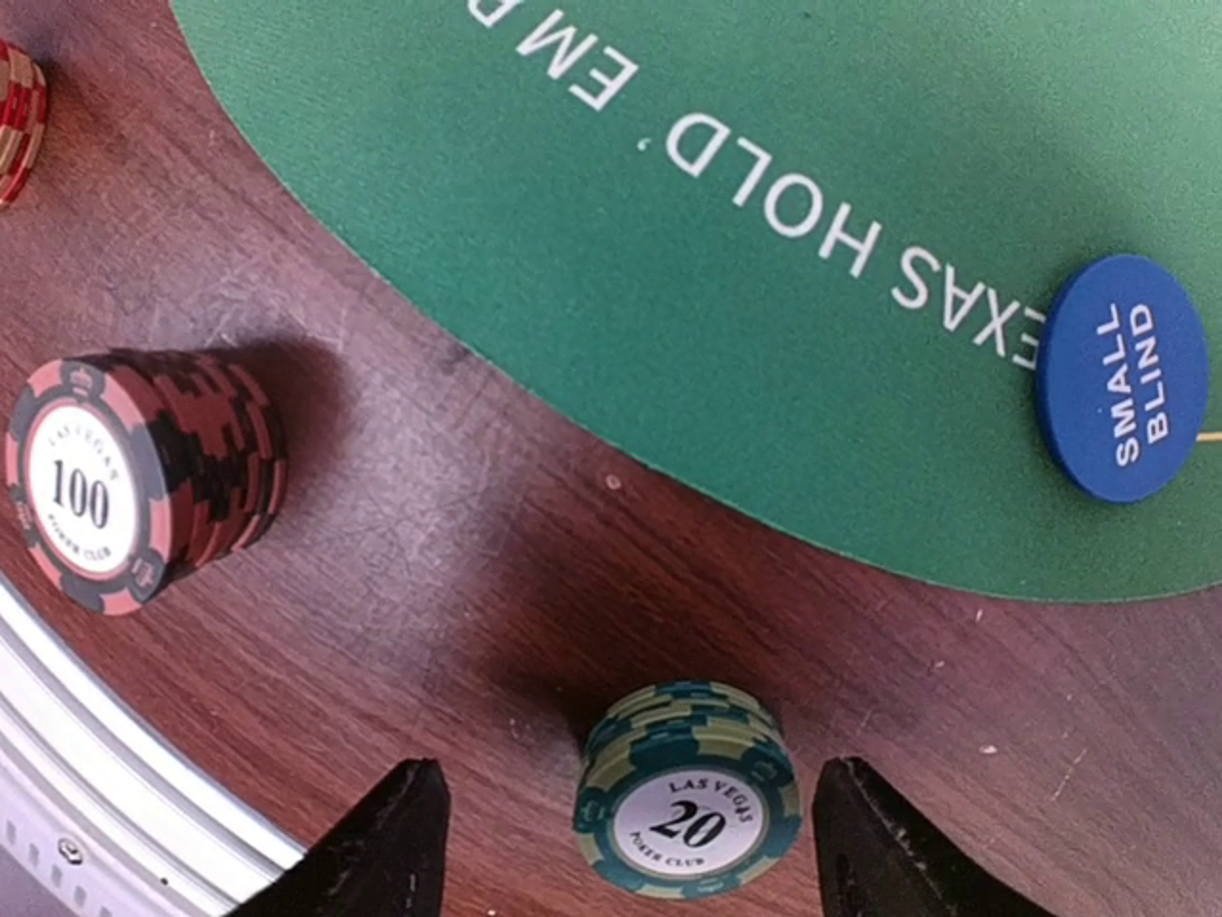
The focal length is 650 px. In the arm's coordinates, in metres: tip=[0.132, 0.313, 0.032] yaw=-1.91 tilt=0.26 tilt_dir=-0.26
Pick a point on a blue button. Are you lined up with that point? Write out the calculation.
Blue button: at (1121, 371)
Going straight down, the gripper lands at: (630, 795)
Offset right in the picture: about 0.094 m
Offset up in the picture: about 0.067 m
Picture right, in the arm's axes = (cos(yaw), sin(yaw)) = (cos(-1.91), sin(-1.91)) = (-0.333, -0.943)
Picture up, in the arm's axes = (-sin(yaw), cos(yaw)) = (0.943, -0.333)
Move = offset right * picture right + offset up * picture up = 0.094 * (-0.333, -0.943) + 0.067 * (0.943, -0.333) = (0.032, -0.111) m
Goal = tip + move = (0.132, 0.313) + (0.032, -0.111) = (0.164, 0.202) m
Length of the move = sqrt(0.032^2 + (-0.111)^2) = 0.116 m
Lined up (within 0.02 m)? 0.116 >= 0.02, so no
